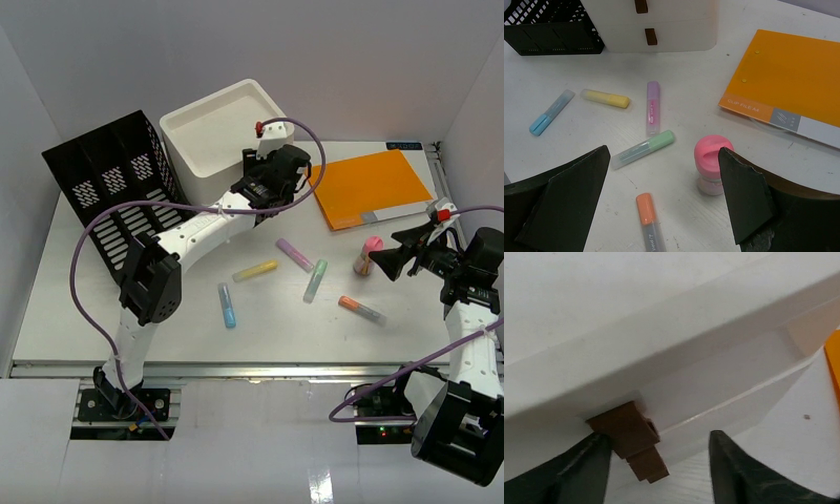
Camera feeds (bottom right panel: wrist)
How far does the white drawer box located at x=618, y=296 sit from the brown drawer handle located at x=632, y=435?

2.3 in

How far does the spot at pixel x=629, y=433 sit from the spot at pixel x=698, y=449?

7.2 in

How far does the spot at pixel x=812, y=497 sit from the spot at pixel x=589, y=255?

4.3 in

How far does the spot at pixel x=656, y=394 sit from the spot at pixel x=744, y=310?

1.9 in

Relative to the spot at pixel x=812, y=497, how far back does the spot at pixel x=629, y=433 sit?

2.8 in

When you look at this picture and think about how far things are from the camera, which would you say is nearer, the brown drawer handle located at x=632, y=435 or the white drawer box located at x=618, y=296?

The white drawer box

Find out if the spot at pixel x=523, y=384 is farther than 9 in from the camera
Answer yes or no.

No

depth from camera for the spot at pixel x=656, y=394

5.2 in

